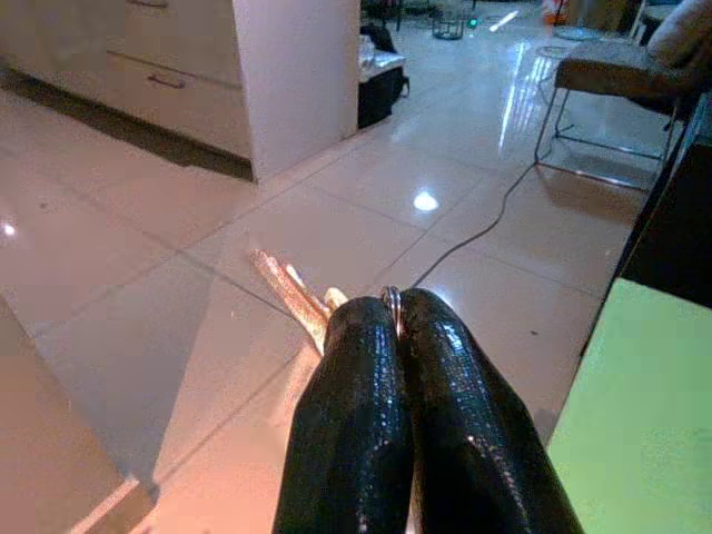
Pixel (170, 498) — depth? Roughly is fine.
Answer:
78cm
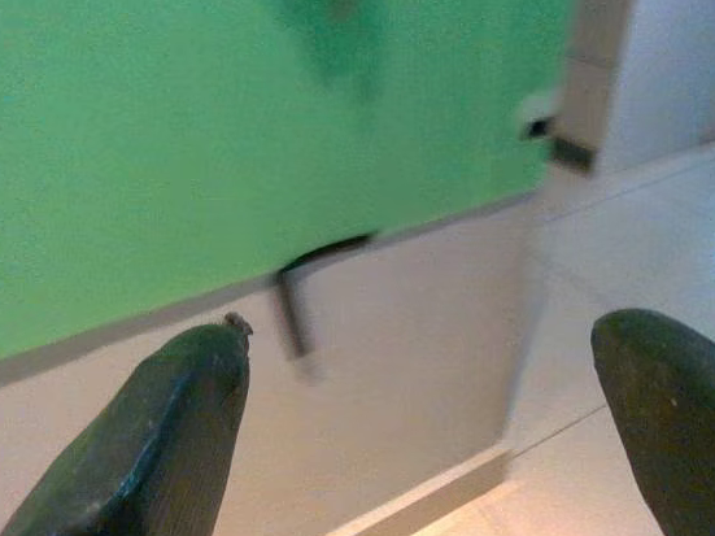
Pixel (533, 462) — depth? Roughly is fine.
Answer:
88cm
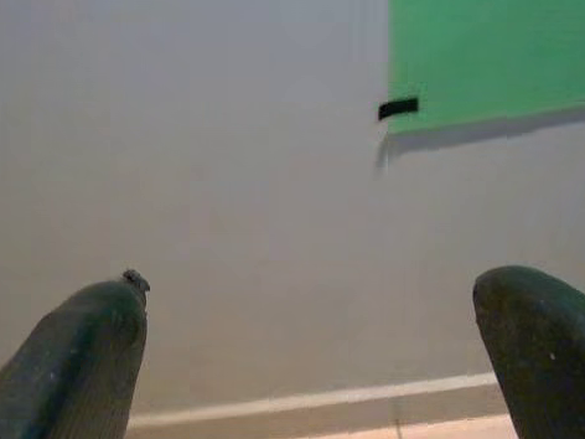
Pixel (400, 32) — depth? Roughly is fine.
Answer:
50cm
